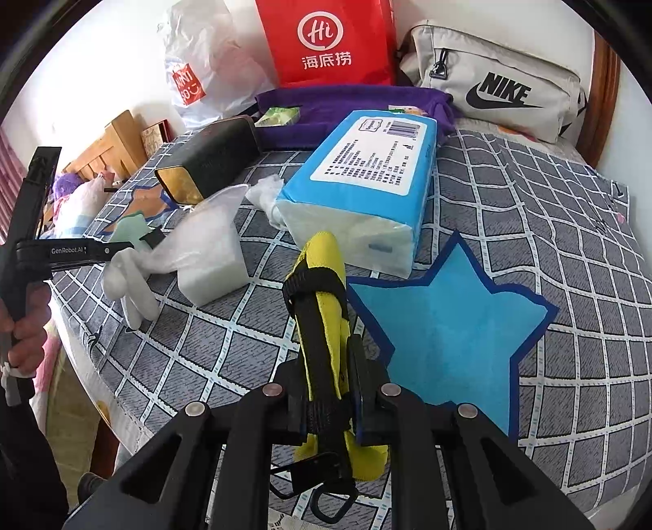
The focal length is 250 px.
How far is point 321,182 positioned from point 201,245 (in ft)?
0.328

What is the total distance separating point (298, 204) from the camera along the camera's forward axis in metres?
0.149

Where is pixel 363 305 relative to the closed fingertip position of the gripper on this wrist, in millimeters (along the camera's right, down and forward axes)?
(20, -19, 32)

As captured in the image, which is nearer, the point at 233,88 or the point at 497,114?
the point at 497,114

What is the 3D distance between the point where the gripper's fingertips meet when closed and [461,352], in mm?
78

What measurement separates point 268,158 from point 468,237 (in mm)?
254

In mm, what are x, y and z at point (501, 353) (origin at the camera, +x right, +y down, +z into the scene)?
(105, 47, 124)

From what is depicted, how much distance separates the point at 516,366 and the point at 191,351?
0.224m

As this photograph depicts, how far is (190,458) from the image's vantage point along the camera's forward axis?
0.044 meters

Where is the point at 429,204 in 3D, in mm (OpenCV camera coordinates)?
(87, -65, 205)

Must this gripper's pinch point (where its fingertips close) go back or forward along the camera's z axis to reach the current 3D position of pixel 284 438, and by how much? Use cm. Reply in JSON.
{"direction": "back", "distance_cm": 6.4}

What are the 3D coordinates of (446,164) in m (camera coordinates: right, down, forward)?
(0.129, -0.128, 0.241)

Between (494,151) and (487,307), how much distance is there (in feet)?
0.799

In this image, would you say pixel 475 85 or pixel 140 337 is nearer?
pixel 140 337

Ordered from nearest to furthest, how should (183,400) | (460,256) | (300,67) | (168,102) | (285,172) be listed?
(183,400)
(460,256)
(285,172)
(300,67)
(168,102)

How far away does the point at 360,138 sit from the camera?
0.179 metres

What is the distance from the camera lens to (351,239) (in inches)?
6.21

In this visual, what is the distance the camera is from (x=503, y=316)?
13.5 centimetres

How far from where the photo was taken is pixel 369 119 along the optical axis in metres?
0.198

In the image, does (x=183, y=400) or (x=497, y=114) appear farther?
(x=497, y=114)

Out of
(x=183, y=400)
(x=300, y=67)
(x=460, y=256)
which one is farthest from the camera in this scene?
(x=300, y=67)

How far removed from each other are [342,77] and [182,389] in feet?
1.695

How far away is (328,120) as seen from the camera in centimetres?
33.5

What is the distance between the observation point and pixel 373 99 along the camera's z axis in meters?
0.362

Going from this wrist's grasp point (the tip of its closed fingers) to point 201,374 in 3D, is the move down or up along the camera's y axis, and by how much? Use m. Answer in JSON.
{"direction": "down", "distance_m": 0.032}

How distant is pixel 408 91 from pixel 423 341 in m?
0.413

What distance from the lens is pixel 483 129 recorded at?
0.297 meters
